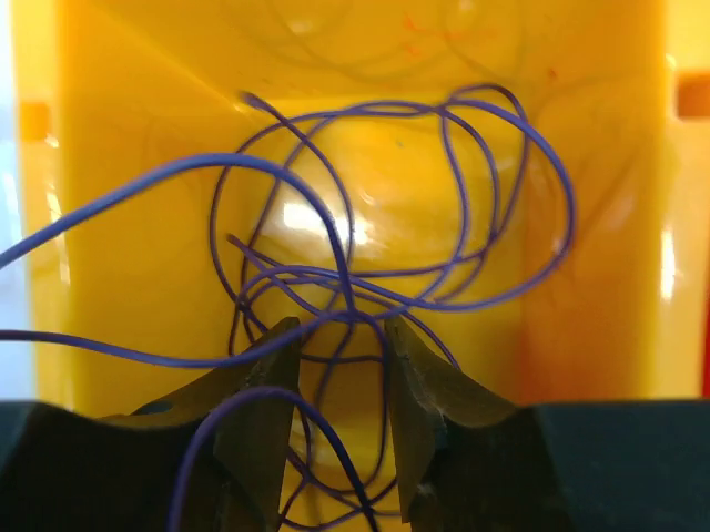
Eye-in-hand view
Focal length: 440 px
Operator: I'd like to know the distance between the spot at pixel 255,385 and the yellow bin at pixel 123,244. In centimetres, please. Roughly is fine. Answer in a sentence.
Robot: The 3D distance between the spot at pixel 255,385 and the yellow bin at pixel 123,244 comes to 4 centimetres.
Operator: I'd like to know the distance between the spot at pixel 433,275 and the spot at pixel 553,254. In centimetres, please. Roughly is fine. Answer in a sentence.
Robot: The 3D distance between the spot at pixel 433,275 and the spot at pixel 553,254 comes to 4 centimetres.
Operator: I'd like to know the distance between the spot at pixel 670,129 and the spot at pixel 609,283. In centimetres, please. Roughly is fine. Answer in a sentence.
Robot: The 3D distance between the spot at pixel 670,129 and the spot at pixel 609,283 comes to 3 centimetres.
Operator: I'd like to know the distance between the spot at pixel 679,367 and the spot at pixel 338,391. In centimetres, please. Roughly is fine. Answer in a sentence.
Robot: The 3D distance between the spot at pixel 679,367 and the spot at pixel 338,391 comes to 11 centimetres.
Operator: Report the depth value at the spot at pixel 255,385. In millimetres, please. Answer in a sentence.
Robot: The depth of the spot at pixel 255,385 is 86 millimetres.
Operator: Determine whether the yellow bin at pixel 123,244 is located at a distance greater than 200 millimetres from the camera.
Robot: No.
